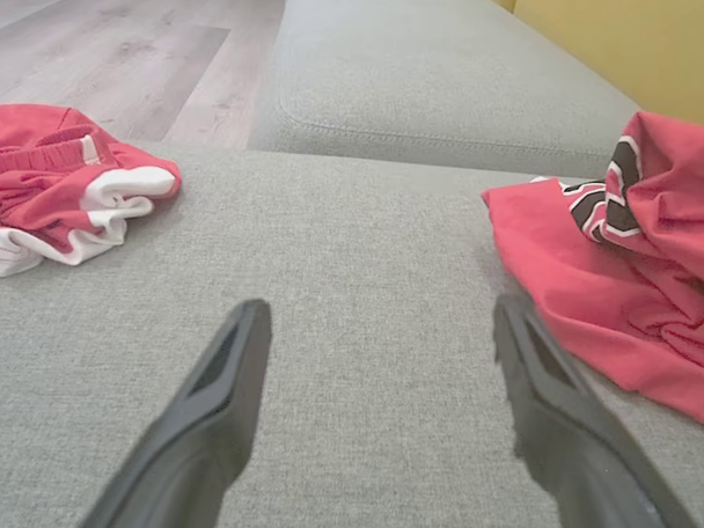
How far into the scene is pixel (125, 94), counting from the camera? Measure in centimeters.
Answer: 155.3
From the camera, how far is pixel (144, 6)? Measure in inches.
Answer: 95.6
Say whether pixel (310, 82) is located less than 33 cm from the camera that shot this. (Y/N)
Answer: N
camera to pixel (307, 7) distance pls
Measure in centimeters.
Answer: 108.4
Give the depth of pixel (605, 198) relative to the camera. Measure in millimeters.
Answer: 292
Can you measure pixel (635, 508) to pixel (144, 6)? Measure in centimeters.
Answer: 277.5
